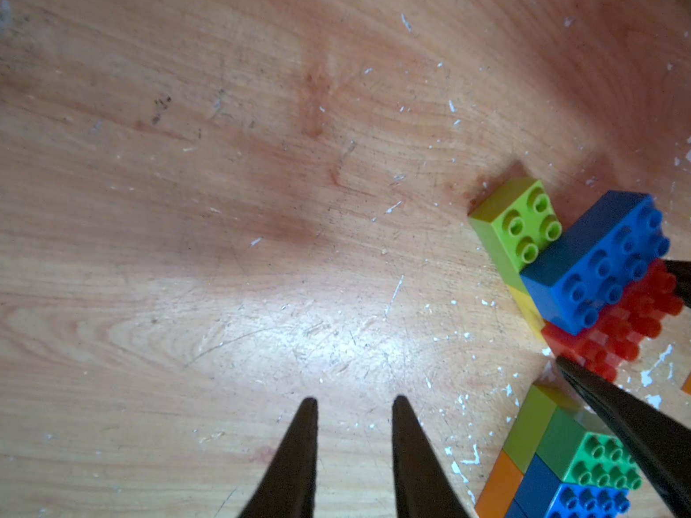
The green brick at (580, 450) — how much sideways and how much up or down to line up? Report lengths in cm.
12.6 cm right, 8.2 cm down.
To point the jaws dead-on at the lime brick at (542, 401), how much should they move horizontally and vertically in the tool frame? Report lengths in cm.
12.0 cm right, 8.1 cm down.
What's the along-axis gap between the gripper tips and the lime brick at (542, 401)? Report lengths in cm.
6.5 cm.
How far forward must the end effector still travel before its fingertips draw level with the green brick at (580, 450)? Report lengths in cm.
3.7 cm.
